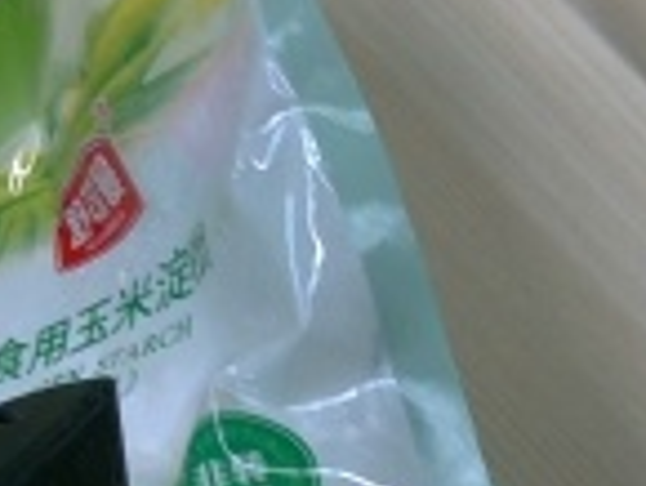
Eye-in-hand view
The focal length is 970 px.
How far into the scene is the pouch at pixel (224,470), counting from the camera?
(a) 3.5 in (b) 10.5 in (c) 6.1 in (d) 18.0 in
c
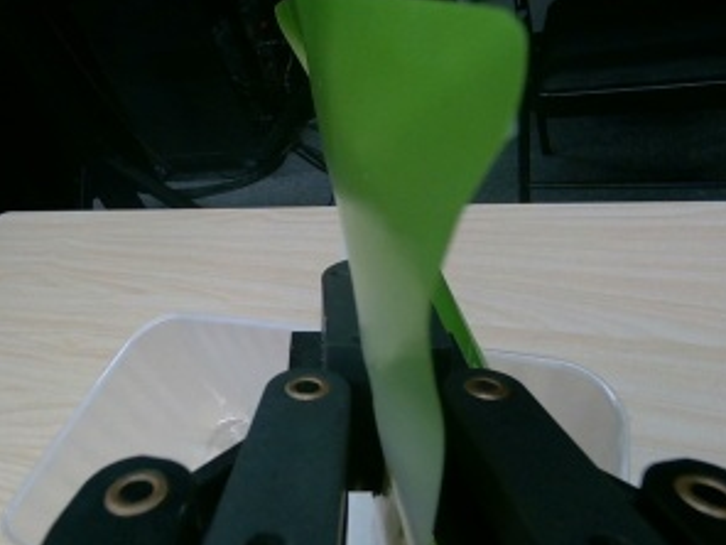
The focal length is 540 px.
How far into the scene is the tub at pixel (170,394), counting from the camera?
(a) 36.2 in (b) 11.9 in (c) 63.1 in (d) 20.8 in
b
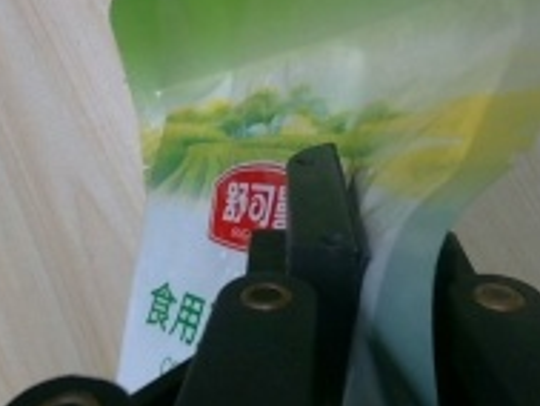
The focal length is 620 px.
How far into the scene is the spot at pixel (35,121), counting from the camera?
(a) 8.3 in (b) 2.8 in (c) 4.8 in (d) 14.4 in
a
